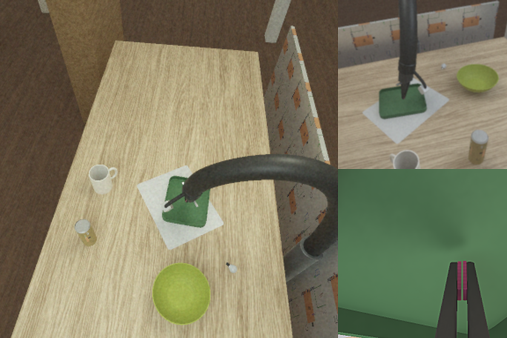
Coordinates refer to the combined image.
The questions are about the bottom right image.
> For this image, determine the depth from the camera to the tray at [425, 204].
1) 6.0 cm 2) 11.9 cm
2)
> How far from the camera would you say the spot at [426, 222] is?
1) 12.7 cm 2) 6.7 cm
1)
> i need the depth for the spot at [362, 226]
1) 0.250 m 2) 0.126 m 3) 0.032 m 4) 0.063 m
2)
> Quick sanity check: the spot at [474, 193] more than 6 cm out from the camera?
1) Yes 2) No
1)
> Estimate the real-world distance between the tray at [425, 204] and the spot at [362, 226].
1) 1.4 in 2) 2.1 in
1)
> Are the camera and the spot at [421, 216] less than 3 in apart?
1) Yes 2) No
2)
